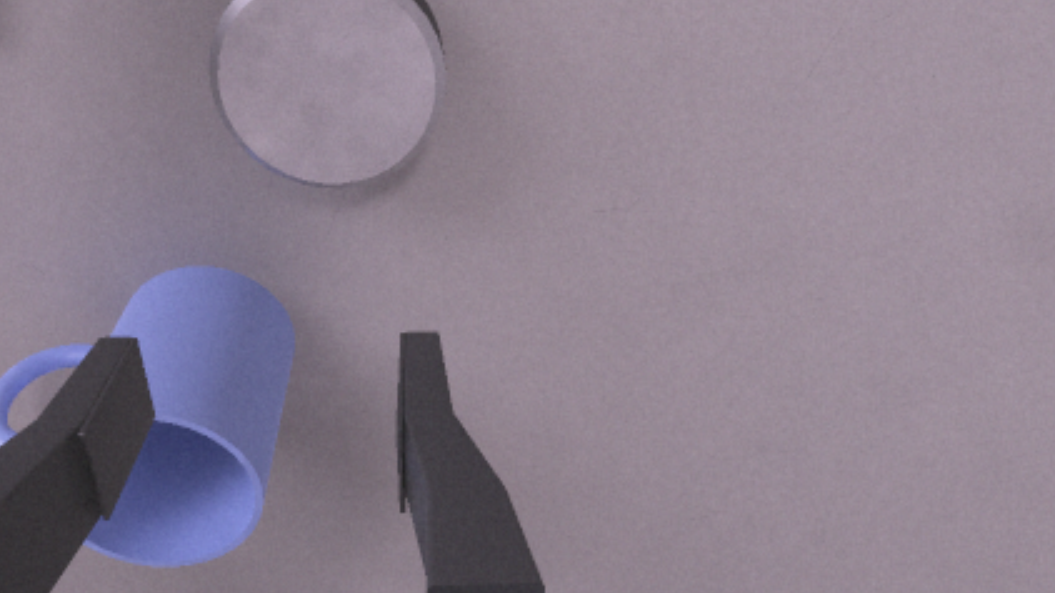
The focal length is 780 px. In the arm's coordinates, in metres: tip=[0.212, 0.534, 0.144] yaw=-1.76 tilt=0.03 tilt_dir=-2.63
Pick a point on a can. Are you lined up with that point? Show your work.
Can: pixel (328, 68)
Going straight down, the gripper lands at: (338, 96)
Gap right in the image ≈ -0.002 m
Gap up in the image ≈ 0.011 m
Image right, in the arm's axes = (cos(yaw), sin(yaw)) = (cos(-1.76), sin(-1.76)) = (-0.188, -0.982)
Image up, in the arm's axes = (-sin(yaw), cos(yaw)) = (0.982, -0.188)
Move = gap right × image right + gap up × image up = -0.002 × (-0.188, -0.982) + 0.011 × (0.982, -0.188) = (0.011, 0.000) m
Goal = tip + move = (0.212, 0.534) + (0.011, 0.000) = (0.223, 0.534) m
Distance to move = √(0.011² + 0.000²) = 0.011 m
Lined up (within 0.02 m)? 0.011 < 0.02, so yes
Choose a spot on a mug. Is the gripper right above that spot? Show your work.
Mug: pixel (201, 384)
Going straight down, the gripper lands at: (338, 96)
Gap right in the image ≈ -0.055 m
Gap up in the image ≈ -0.096 m
Image right, in the arm's axes = (cos(yaw), sin(yaw)) = (cos(-1.76), sin(-1.76)) = (-0.188, -0.982)
Image up, in the arm's axes = (-sin(yaw), cos(yaw)) = (0.982, -0.188)
Move = gap right × image right + gap up × image up = -0.055 × (-0.188, -0.982) + (-0.096) × (0.982, -0.188) = (-0.084, 0.072) m
Goal = tip + move = (0.212, 0.534) + (-0.084, 0.072) = (0.128, 0.606) m
Distance to move = √((-0.084)² + 0.072²) = 0.111 m
Lined up (within 0.02 m)? 0.111 ≥ 0.02, so no
